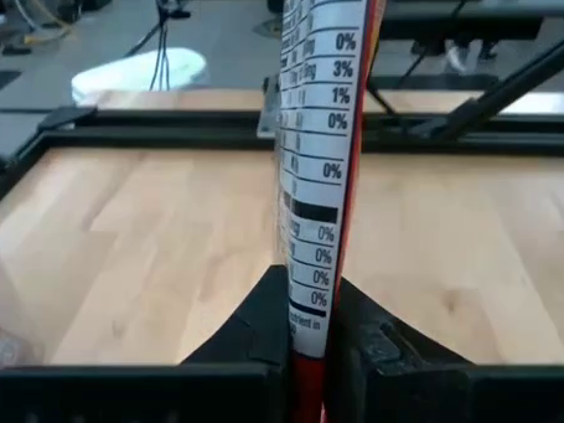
In camera coordinates, the spot at <99, 276> has a depth of 35.0 centimetres.
As for the spot at <84, 135> and the spot at <325, 331>, the farther away is the spot at <84, 135>.
The camera is separated from the spot at <460, 140> by 48.1 centimetres.
The straight-line distance between the spot at <474, 226> and the spot at <84, 135> is 47.1 centimetres.
The camera is separated from the spot at <187, 26> by 366.2 centimetres.
The photo places the spot at <474, 226> at a depth of 39.2 centimetres.
The distance between the camera and the spot at <31, 284> comes out to 34.2 centimetres.
